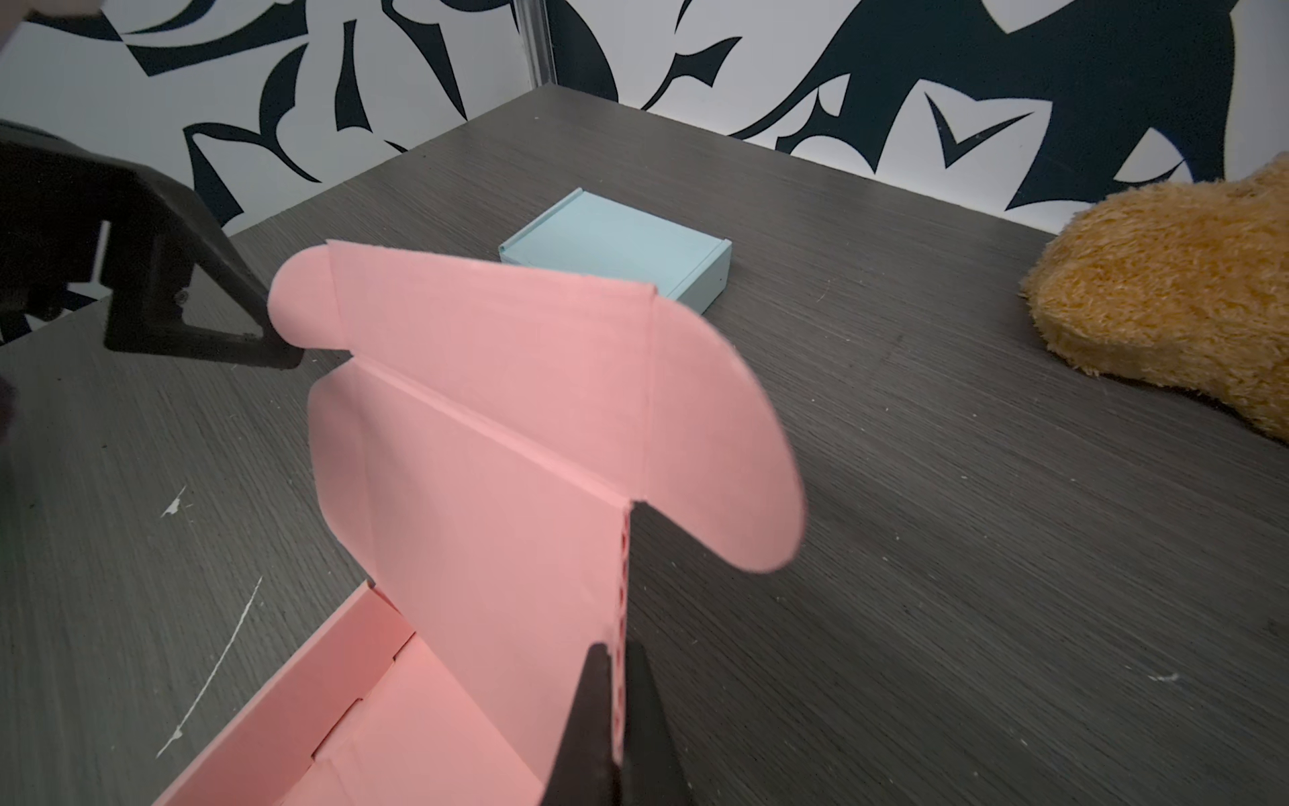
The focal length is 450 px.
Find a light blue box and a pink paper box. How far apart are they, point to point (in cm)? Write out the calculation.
Light blue box: at (593, 236), depth ≈ 35.8 cm
Pink paper box: at (530, 398), depth ≈ 10.1 cm
Gap across the image ≈ 12.5 cm
Depth gap = 35.8 − 10.1 = 25.7 cm
Distance = √(gap across the image² + depth gap²) = √(12.5² + 25.7²) = 28.6 cm
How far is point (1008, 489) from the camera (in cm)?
24.8
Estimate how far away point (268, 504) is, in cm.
28.8
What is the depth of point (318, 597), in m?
0.249
